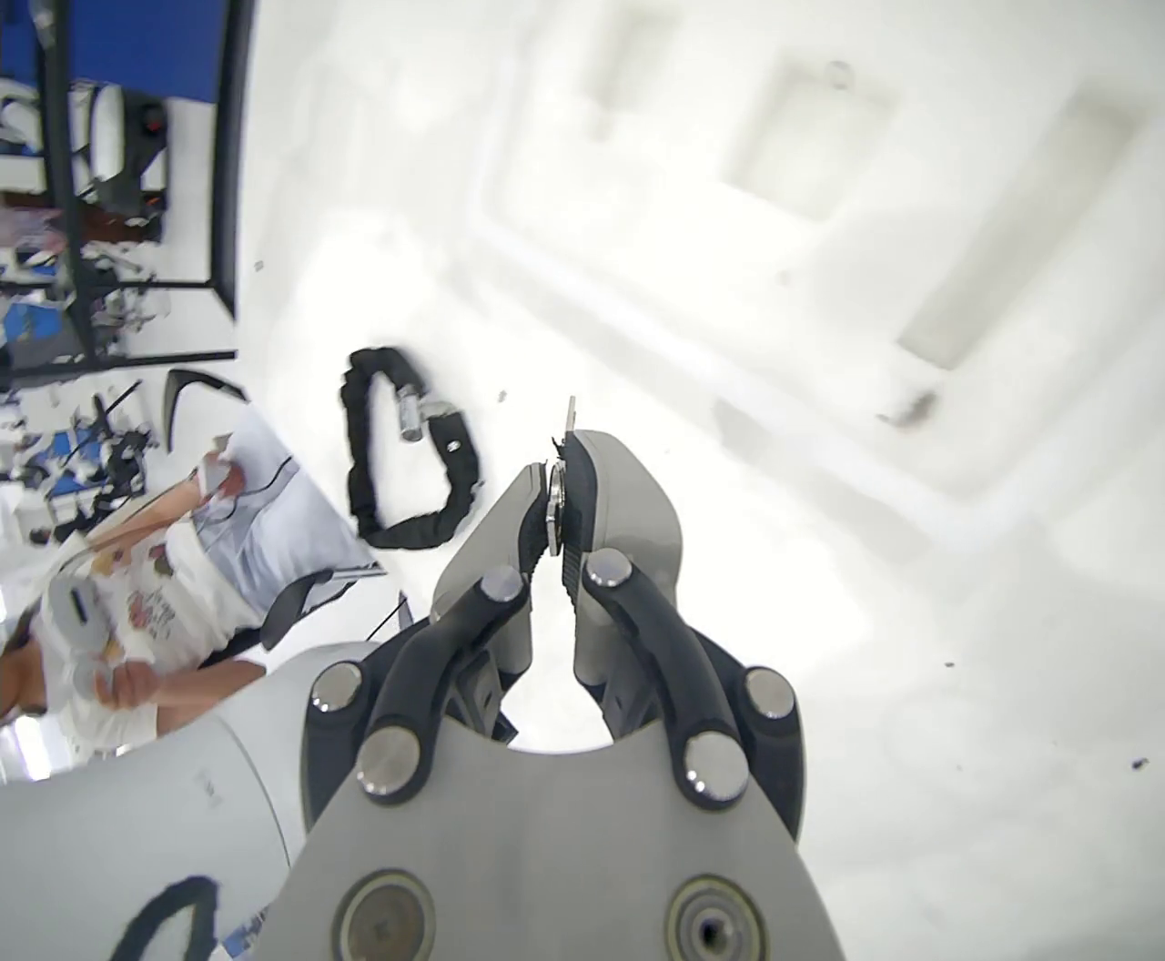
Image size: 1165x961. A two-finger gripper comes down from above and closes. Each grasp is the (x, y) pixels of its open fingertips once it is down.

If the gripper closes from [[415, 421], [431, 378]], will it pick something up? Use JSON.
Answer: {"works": true}

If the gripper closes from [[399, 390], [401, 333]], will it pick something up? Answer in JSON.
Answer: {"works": true}

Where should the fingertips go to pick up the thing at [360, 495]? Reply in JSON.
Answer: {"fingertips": [[431, 502], [456, 546]]}

